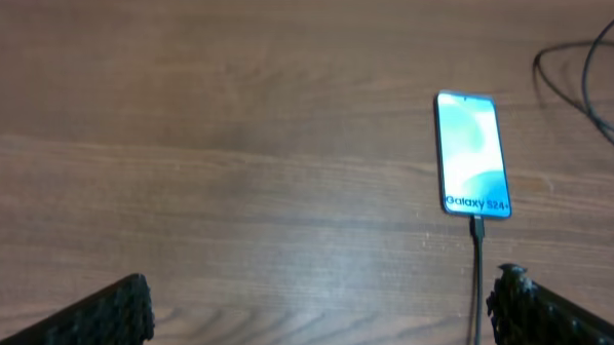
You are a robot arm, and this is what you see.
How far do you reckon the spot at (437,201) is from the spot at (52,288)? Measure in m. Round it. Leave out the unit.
0.38
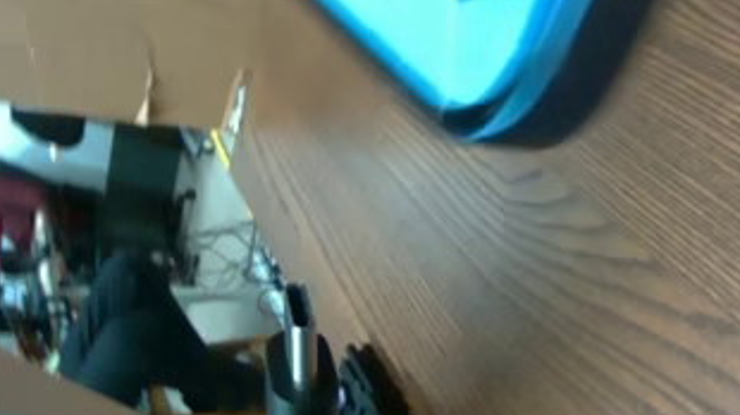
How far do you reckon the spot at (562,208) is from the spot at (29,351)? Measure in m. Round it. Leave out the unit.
2.01
